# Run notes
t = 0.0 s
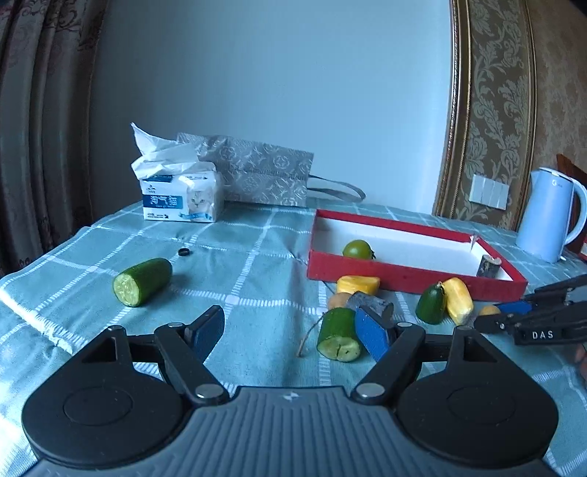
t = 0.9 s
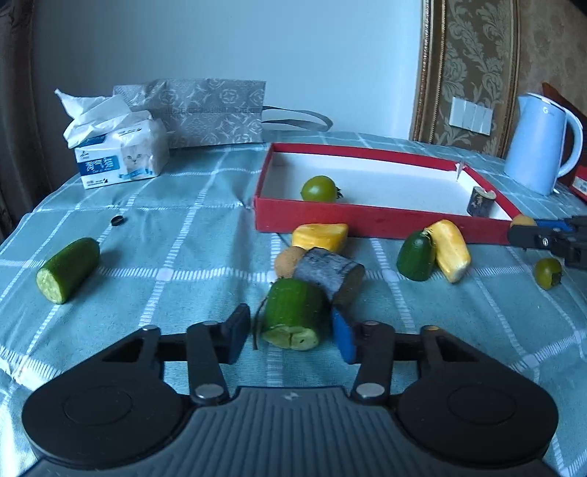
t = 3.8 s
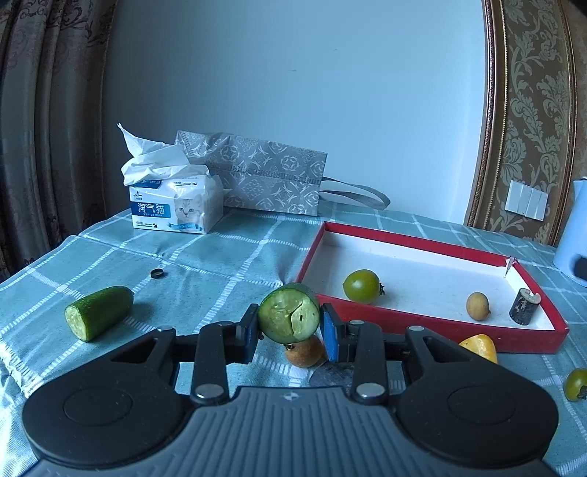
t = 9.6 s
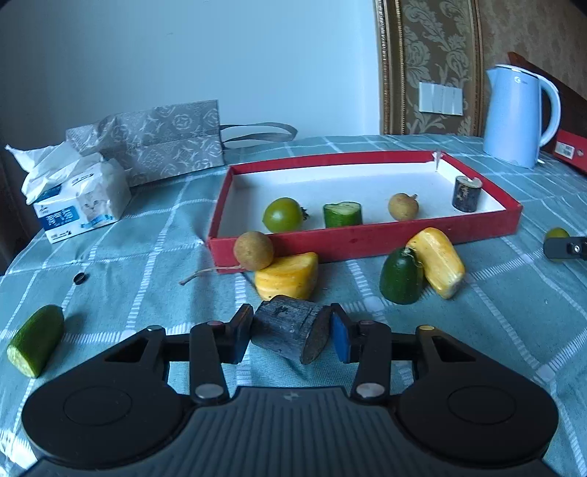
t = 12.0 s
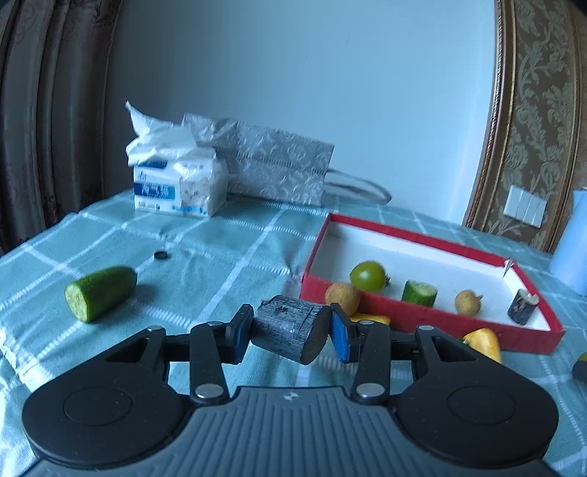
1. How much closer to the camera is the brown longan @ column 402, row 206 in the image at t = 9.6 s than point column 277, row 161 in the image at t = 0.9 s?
0.130 metres
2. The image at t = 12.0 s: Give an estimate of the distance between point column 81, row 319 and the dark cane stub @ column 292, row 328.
0.171 metres
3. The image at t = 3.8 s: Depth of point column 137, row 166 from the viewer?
0.359 metres
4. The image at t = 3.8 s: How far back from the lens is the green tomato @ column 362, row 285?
0.249 metres
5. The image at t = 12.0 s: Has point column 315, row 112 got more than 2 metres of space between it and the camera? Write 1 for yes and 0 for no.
0
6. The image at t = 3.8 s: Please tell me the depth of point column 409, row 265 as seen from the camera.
0.352 metres
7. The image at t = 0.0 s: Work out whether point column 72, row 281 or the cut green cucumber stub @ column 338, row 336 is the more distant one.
point column 72, row 281
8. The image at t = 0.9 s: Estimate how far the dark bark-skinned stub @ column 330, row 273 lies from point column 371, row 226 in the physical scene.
0.092 metres
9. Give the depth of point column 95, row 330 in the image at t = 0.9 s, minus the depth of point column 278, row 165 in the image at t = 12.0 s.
-0.329 metres
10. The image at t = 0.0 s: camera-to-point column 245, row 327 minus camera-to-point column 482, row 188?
-0.499 metres
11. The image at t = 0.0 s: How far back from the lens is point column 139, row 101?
0.751 metres
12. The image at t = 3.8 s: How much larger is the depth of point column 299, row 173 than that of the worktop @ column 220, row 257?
0.147 metres
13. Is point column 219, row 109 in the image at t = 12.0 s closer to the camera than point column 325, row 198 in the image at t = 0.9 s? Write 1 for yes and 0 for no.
0
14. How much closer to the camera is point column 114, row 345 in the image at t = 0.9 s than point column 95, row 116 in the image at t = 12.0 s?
0.646 metres
